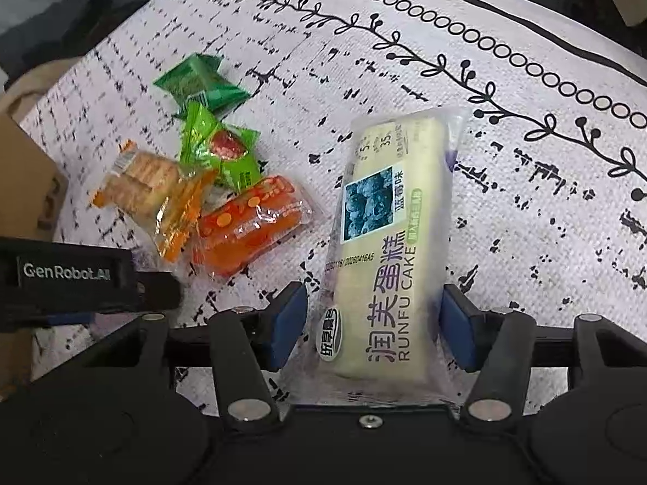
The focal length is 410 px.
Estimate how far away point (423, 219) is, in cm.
13.1
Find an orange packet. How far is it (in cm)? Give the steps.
Pixel: (247, 226)
Opposite edges: (231, 200), (265, 251)
Size in pixels = √((265 − 231)² + (251 − 200)²) = 61 px
Physical size ≈ 2.7 cm
Distance = focal length × physical size ÷ size in pixels = 410 × 2.7 ÷ 61 = 18.1 cm
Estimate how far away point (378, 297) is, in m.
0.125
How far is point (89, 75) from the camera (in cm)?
35.3
